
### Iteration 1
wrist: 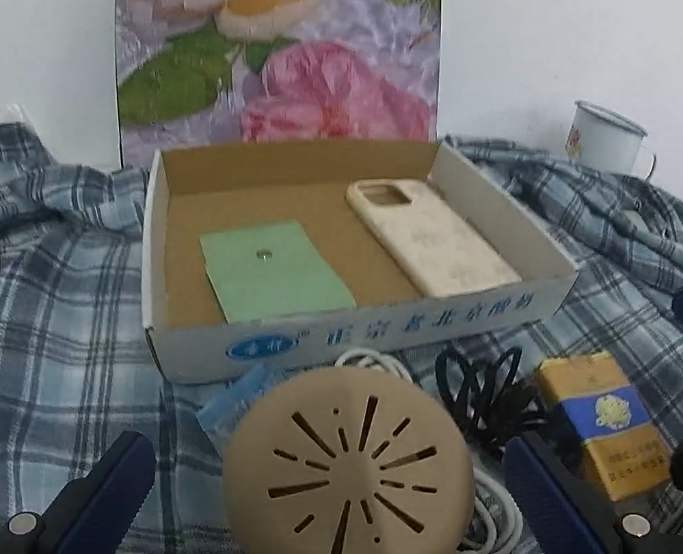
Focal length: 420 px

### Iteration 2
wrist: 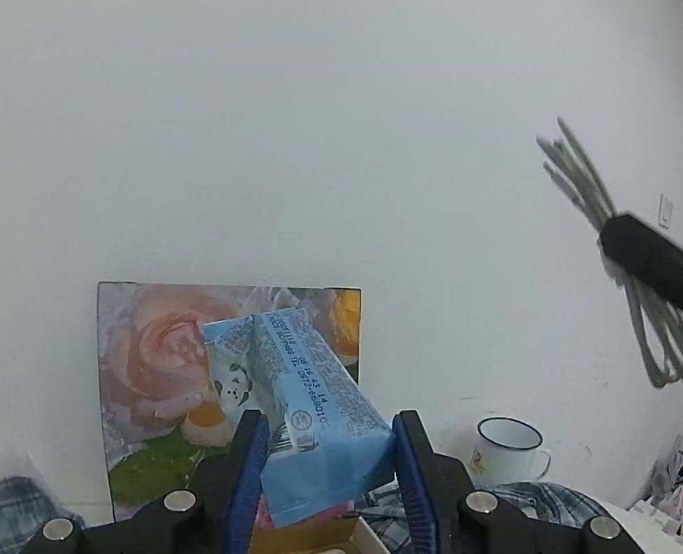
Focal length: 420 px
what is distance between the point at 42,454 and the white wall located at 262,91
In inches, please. 19.5 in
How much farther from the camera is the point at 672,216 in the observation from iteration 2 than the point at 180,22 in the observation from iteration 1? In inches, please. 24.2 in
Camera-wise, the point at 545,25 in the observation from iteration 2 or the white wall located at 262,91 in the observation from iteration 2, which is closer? the white wall located at 262,91 in the observation from iteration 2
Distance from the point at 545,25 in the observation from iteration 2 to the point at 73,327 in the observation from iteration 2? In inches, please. 34.2 in
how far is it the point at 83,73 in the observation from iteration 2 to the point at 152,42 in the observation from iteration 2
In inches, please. 3.2 in
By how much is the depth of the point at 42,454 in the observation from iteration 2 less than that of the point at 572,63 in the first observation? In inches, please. 3.7 in
